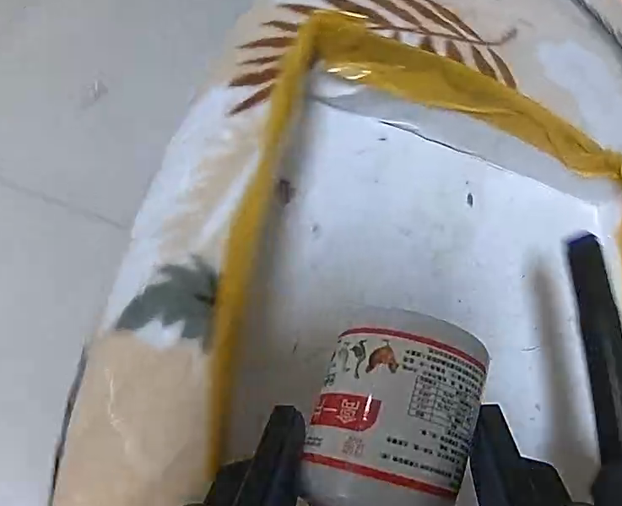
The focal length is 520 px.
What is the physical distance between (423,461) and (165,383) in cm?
10.7

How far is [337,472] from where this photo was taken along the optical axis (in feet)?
0.314

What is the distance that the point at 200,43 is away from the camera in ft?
2.692

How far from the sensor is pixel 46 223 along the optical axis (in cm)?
61.3

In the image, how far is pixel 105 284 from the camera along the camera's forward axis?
600 mm

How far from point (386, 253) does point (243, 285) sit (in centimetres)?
8.5

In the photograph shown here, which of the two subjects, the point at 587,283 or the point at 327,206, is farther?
the point at 327,206

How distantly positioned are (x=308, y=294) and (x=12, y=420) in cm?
49.7

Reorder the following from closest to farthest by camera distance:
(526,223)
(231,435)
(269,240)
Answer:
(231,435), (269,240), (526,223)

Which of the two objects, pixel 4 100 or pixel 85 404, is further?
pixel 4 100

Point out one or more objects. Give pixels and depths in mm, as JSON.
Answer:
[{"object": "white foam box", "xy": [433, 209], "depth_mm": 217}, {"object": "white bottle", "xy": [392, 411], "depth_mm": 97}]

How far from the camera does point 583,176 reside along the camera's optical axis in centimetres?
23.4

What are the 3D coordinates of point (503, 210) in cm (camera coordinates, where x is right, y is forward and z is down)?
(8.9, 23.0, -2.0)

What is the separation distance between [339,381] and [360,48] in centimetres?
13.5

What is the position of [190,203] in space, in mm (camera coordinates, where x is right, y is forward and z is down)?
(-49, 205, -20)

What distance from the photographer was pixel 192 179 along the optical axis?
0.211 metres

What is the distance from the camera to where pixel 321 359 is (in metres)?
0.174

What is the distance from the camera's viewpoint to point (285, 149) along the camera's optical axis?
20.1cm
